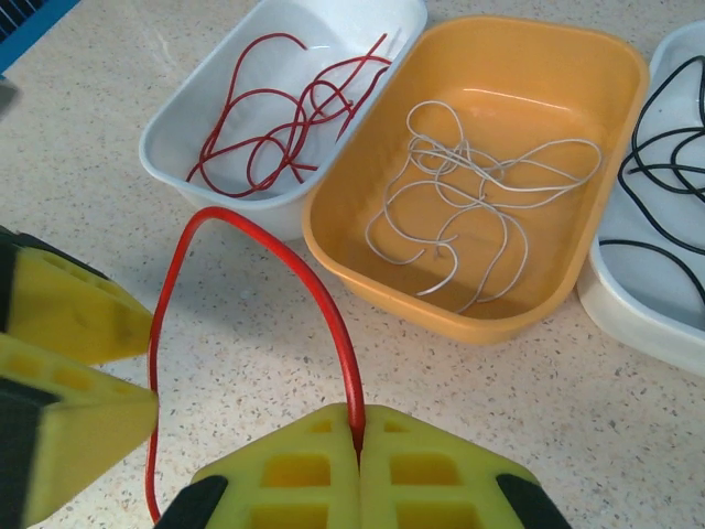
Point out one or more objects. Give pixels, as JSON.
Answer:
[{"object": "red cable", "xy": [215, 213]}]

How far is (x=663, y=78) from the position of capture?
0.31 meters

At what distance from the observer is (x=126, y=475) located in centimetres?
27.5

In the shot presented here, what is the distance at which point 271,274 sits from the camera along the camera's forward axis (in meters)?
0.33

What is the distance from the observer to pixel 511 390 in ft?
0.86

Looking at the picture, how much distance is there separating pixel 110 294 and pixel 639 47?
457mm

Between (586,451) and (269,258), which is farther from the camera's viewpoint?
(269,258)

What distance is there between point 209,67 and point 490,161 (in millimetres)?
246

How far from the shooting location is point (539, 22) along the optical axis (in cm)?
31.3

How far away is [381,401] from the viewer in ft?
0.90

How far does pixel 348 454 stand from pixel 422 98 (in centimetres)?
33.9

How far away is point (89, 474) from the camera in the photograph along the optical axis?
11.8 centimetres

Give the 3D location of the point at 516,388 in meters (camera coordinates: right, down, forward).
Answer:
(0.099, 0.073, 0.264)

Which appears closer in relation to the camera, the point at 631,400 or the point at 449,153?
the point at 631,400

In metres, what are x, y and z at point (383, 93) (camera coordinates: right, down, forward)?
(0.021, -0.125, 0.306)

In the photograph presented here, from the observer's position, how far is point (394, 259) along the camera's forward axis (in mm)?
312

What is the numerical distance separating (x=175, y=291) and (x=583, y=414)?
0.29 metres

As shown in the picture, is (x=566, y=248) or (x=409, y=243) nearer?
(x=566, y=248)
